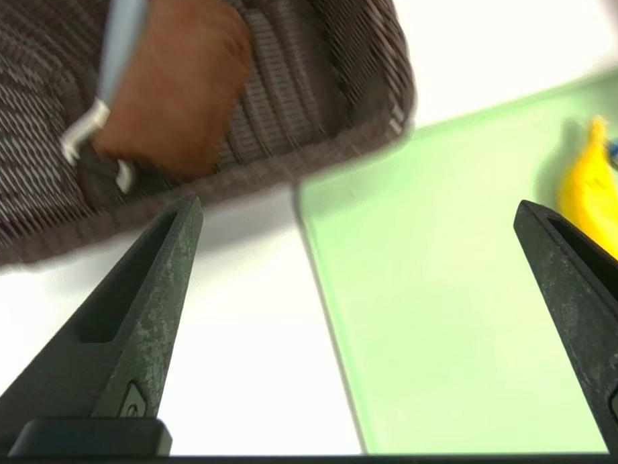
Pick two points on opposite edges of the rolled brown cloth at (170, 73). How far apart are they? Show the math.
Actual size ~ 7.5 cm
Edge pixels: (131, 59), (238, 98)
Apparent size = sqrt((238 - 131)**2 + (98 - 59)**2) = 114 px
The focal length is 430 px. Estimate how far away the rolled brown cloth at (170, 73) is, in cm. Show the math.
Distance from the camera = focal length * actual size / apparent size = 430 * 7.5 / 114 = 28.3 cm
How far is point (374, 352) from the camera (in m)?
0.319
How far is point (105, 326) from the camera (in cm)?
8.1
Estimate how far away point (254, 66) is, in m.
0.347
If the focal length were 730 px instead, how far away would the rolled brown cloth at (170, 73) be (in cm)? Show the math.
Distance from the camera = focal length * actual size / apparent size = 730 * 7.5 / 114 = 48.0 cm
